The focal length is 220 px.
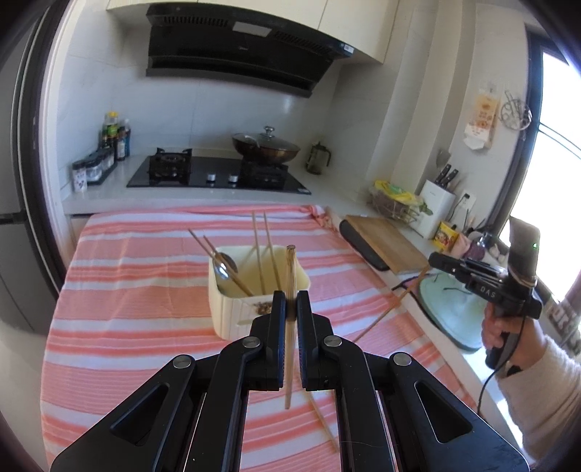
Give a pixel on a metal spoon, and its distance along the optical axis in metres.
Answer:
[226, 269], 0.391 metres

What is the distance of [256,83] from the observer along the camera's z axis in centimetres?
92.0

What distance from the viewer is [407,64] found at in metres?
0.689

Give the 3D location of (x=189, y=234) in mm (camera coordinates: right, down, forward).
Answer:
(-281, -16, 595)

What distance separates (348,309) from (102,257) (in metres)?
0.633

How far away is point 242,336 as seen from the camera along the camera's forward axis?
0.376m

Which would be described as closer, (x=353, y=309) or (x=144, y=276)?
(x=144, y=276)

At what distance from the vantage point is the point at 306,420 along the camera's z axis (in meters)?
0.274

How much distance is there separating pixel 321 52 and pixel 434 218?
0.935 meters

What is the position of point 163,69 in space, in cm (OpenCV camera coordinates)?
(-57.6, -78.9, 68.9)

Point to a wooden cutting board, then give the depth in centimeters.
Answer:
(385,247), 67.1 centimeters

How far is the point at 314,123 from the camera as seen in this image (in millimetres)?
1235

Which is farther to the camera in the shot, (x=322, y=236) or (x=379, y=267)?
(x=322, y=236)

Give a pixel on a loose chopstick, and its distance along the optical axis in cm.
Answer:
[323, 421], 27.4 cm

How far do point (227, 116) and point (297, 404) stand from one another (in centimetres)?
124.7

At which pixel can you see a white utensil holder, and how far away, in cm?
(232, 312), 32.8 cm

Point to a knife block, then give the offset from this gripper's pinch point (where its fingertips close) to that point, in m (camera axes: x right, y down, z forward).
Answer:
(436, 207), offset (0.659, -0.182, 0.706)

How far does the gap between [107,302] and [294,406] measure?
409 mm

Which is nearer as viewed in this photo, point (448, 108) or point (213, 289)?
point (213, 289)

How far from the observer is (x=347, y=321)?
48.0cm

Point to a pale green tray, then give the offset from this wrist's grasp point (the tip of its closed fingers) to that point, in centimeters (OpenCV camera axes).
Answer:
(454, 316), offset (44.7, 17.0, 32.6)

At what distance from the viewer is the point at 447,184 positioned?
80.5 centimetres

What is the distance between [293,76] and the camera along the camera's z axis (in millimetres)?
910
